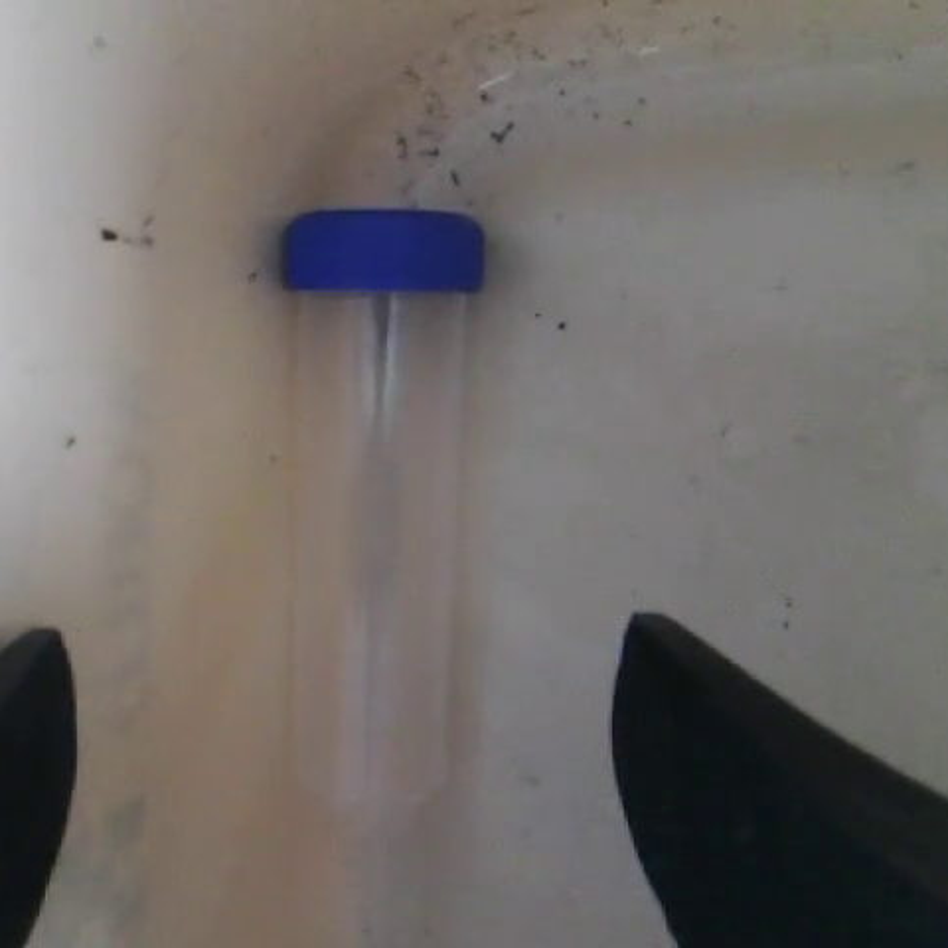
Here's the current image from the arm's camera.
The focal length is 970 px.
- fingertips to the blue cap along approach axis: 5 centimeters
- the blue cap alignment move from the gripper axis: right: 1 centimeter and up: 5 centimeters
